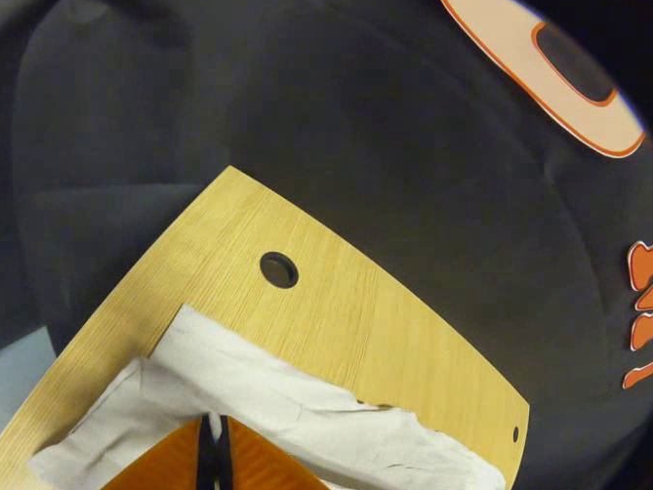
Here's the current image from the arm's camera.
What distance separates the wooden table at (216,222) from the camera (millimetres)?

376 mm

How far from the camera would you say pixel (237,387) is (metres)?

0.256 m

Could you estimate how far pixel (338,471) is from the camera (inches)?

10.0 in

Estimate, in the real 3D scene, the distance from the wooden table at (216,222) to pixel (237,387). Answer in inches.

9.0 in

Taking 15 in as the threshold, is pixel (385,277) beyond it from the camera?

yes

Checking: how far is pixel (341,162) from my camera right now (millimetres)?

393 mm

